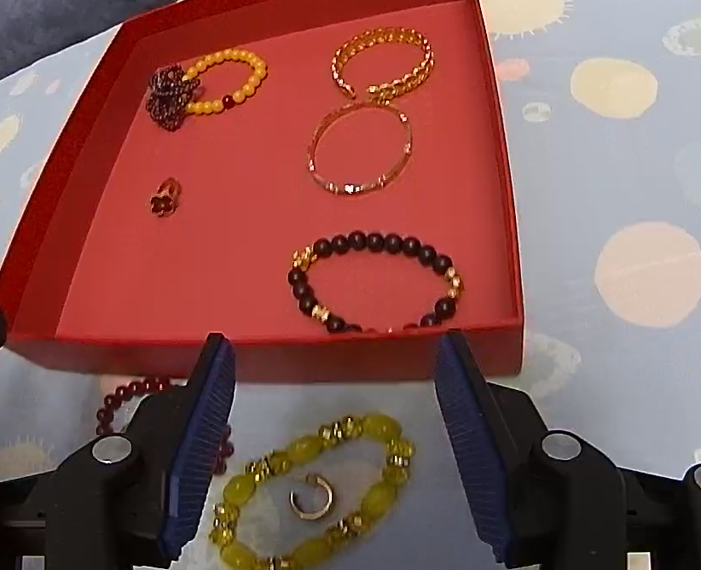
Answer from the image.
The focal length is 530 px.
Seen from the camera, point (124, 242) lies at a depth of 27.5cm.
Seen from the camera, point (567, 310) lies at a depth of 19.1cm.
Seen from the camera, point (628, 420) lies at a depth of 16.5cm.
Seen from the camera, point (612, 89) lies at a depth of 23.0cm.
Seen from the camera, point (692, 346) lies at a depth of 16.8cm.
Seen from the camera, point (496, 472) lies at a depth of 7.9cm.
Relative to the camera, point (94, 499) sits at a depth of 6.6cm.
